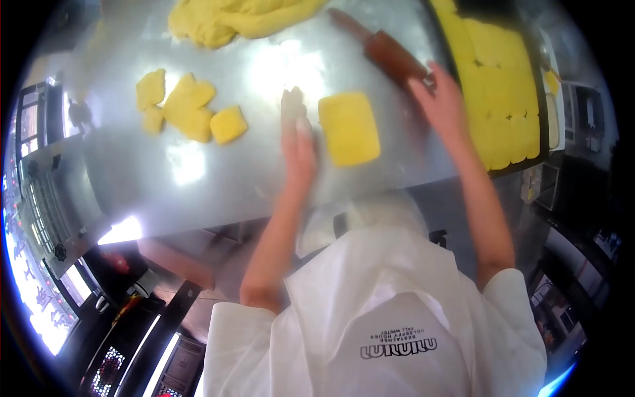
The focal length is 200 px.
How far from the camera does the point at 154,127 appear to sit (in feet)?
1.24

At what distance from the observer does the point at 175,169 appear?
17.06 inches

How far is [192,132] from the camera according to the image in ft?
1.27

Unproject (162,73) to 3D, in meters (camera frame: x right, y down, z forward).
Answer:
(-0.379, -0.299, 0.335)

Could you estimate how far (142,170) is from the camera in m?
0.44

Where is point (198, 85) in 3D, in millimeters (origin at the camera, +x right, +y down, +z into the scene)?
(-256, -238, 353)

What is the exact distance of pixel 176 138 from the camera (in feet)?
1.28

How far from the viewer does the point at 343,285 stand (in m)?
0.21

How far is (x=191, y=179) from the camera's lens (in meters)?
0.45

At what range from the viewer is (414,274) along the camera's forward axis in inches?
8.33

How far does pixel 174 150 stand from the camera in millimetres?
405
